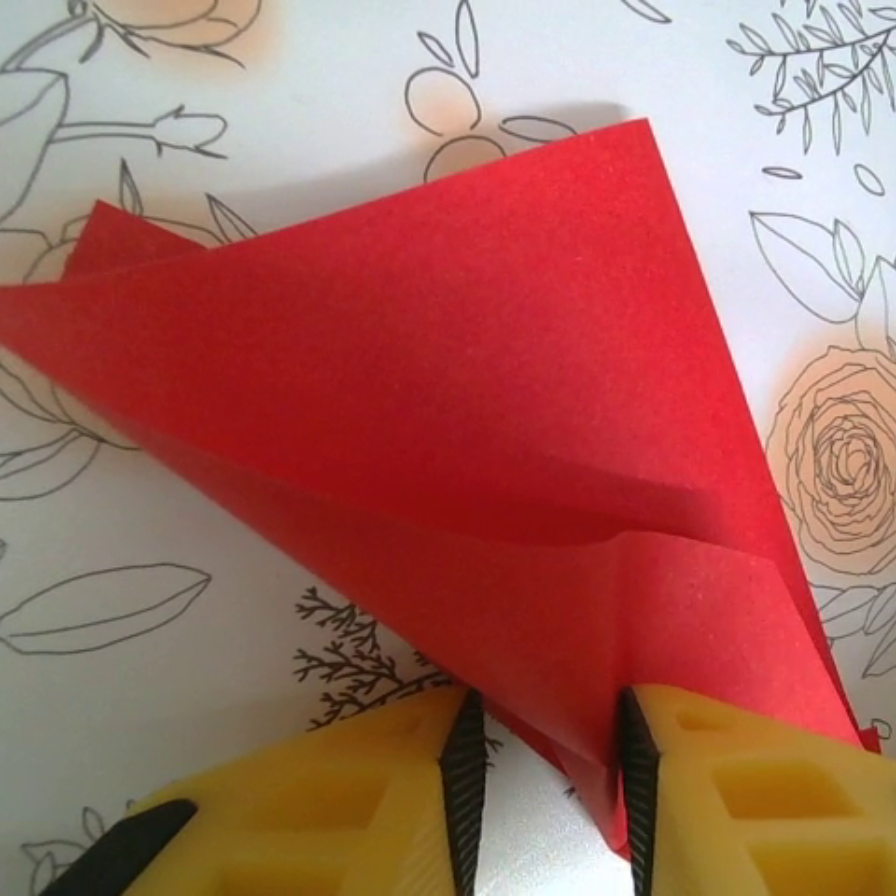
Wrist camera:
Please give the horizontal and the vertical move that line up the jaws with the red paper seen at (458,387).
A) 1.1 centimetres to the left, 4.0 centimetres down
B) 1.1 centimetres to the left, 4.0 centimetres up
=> B
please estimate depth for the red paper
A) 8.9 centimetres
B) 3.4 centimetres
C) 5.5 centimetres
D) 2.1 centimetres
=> A
